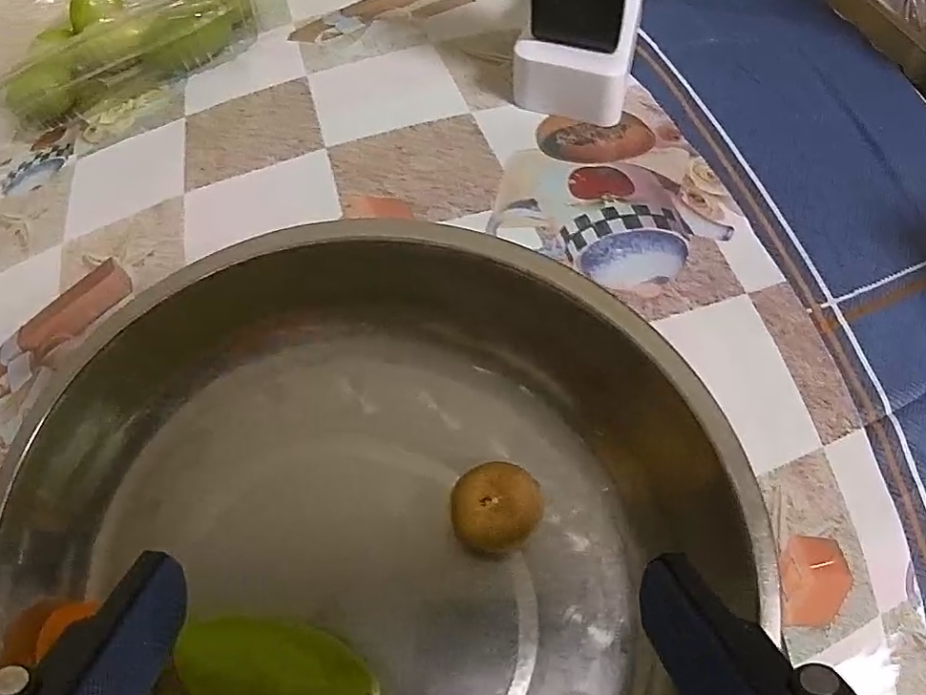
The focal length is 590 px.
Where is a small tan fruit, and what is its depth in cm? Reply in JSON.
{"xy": [494, 504], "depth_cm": 14.9}
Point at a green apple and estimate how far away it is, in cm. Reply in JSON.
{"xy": [95, 0], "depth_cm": 28.5}
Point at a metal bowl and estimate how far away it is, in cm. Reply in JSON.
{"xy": [276, 422], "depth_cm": 18.8}
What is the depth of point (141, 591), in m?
0.092
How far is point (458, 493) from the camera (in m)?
0.155
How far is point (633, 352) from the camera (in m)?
0.150
